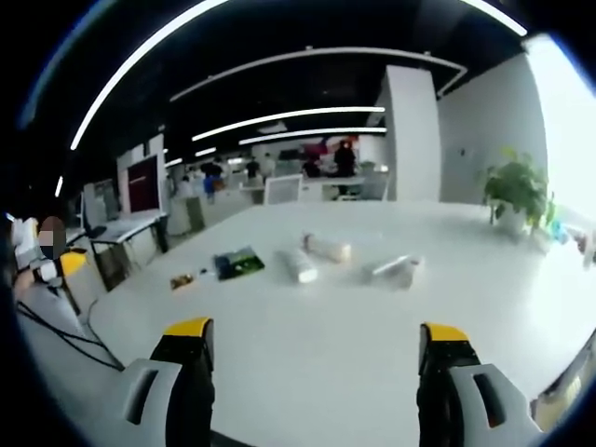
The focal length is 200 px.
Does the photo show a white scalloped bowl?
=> no
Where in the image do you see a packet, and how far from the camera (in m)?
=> (182,280), 0.407m
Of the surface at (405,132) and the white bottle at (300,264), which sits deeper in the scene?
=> the surface at (405,132)
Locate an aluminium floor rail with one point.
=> no aluminium floor rail visible
